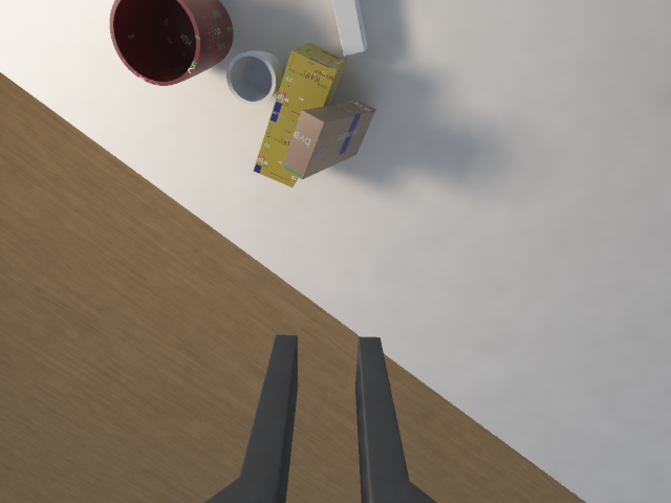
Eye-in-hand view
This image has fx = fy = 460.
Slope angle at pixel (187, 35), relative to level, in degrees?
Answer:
0
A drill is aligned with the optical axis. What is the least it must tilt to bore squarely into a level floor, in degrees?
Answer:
30
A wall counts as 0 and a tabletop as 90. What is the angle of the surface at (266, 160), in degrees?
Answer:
90
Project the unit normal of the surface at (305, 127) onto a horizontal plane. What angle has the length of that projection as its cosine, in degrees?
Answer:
73
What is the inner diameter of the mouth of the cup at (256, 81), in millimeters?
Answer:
44
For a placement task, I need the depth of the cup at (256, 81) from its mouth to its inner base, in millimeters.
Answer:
46
